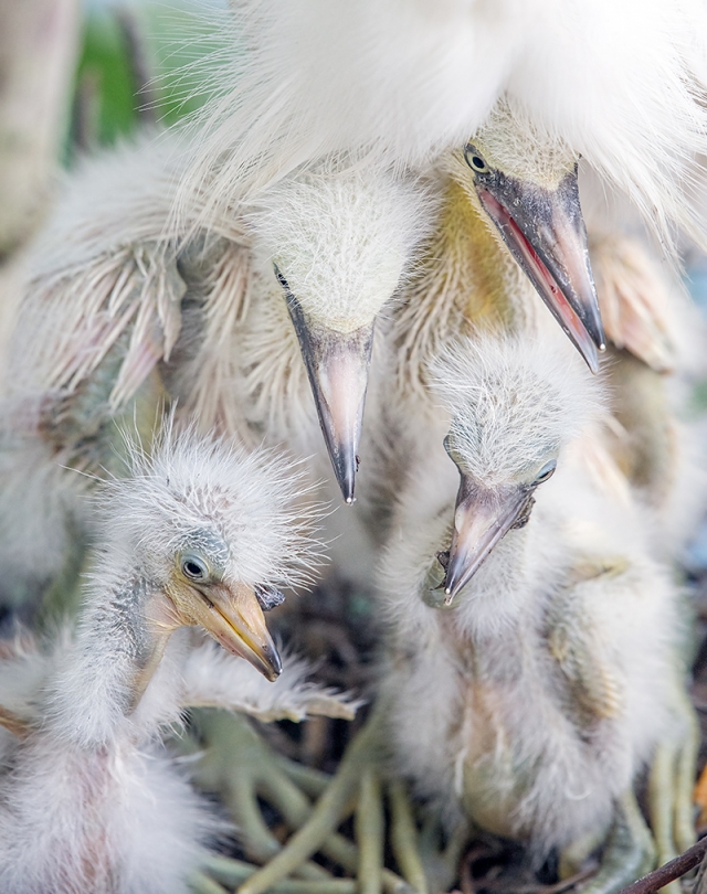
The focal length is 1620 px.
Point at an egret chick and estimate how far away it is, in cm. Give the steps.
Location: (534, 626)
Edges: (476, 343), (595, 891)
Apparent size = sqrt((595 - 476)^2 + (891 - 343)^2) = 561 px
Physical size ≈ 16.0 cm
Depth = focal length * physical size / apparent size = 1620 * 16.0 / 561 = 46.2 cm
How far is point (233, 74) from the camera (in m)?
0.428
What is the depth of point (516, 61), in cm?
38.9
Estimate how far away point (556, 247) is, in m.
0.399
